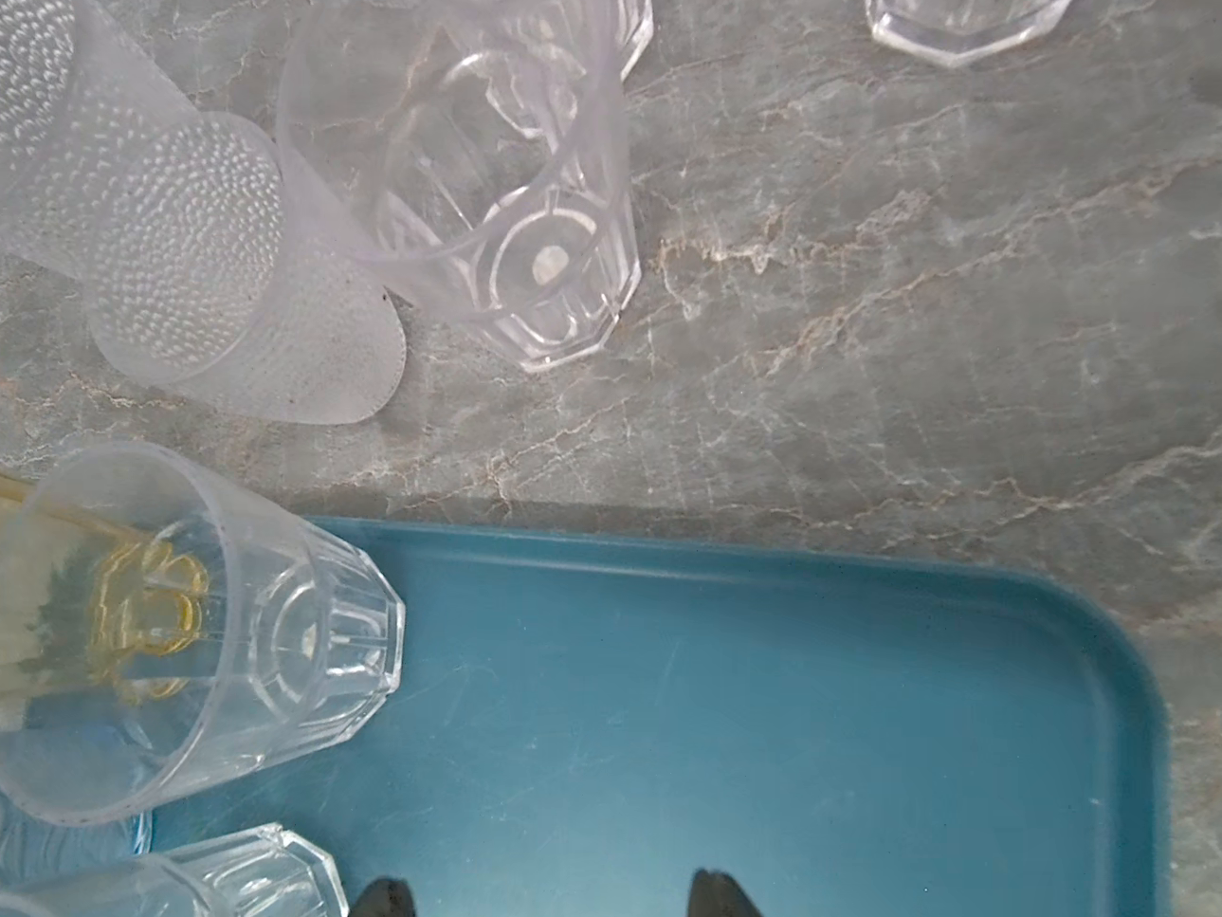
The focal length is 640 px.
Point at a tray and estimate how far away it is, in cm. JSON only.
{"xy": [874, 734], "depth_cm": 17.5}
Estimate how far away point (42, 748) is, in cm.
15.9
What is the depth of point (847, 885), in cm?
17.3
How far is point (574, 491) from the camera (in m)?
0.216
